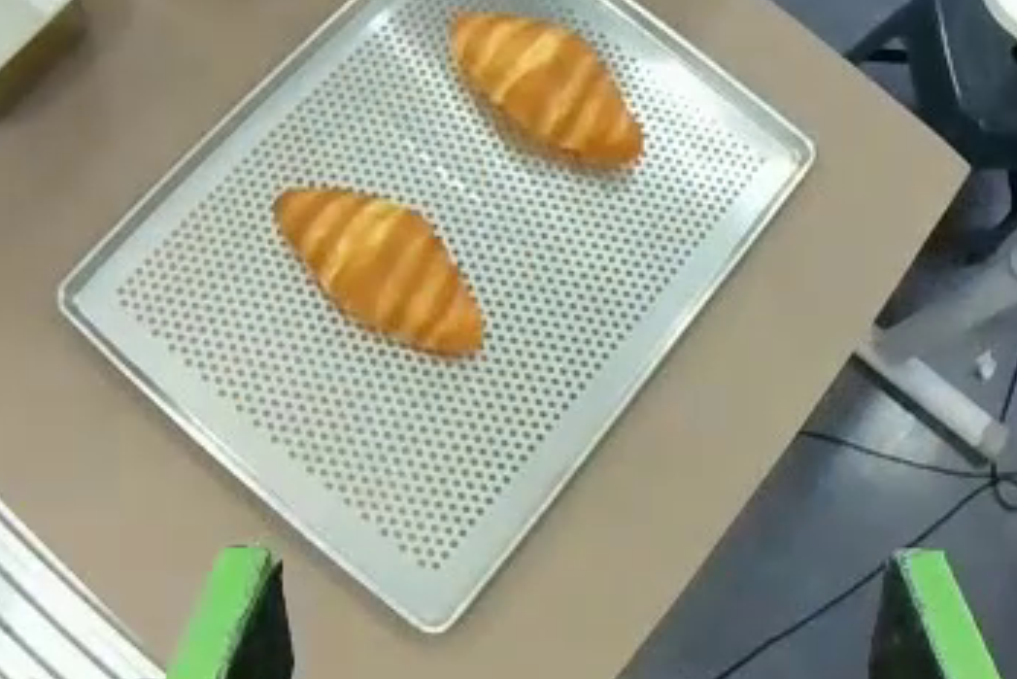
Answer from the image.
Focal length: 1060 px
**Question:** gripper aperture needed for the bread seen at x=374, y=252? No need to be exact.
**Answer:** ~69 mm

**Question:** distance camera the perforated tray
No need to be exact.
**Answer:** ~602 mm

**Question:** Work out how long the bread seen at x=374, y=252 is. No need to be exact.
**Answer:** ~118 mm

